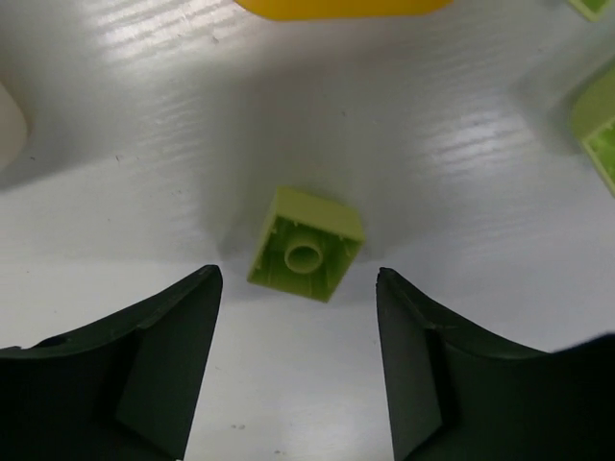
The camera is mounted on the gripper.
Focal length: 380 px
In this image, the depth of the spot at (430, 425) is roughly 7.4 cm.
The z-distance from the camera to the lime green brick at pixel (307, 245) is 12.7 cm.
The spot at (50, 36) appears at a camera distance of 10.9 cm.
